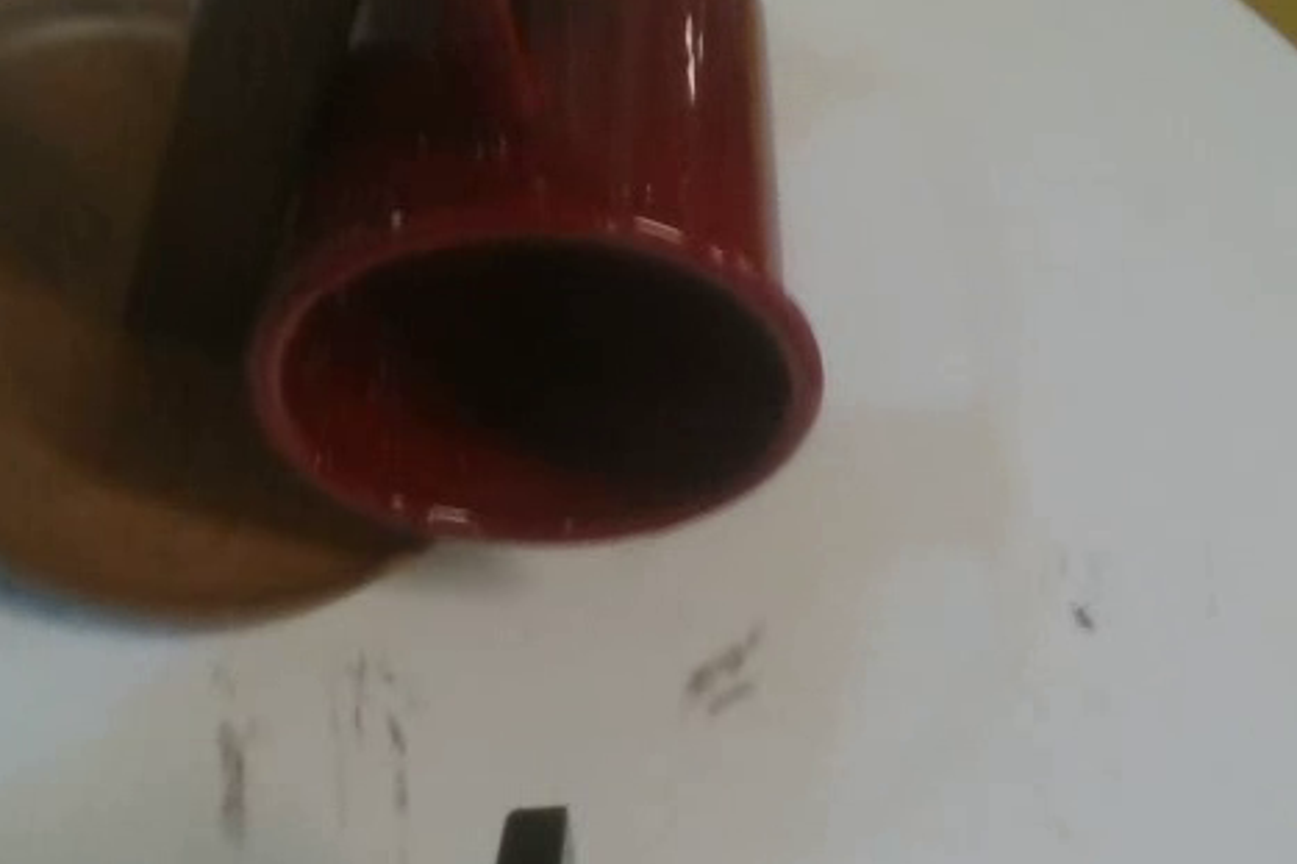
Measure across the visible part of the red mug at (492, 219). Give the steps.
True span ~ 7.9 cm
Endpoints: (307, 189), (776, 266)
Span in pixels = sqrt((776 - 307)**2 + (266 - 189)**2) = 475 px
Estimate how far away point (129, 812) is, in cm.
32.4
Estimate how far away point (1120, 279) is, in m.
0.471
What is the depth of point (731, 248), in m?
0.267
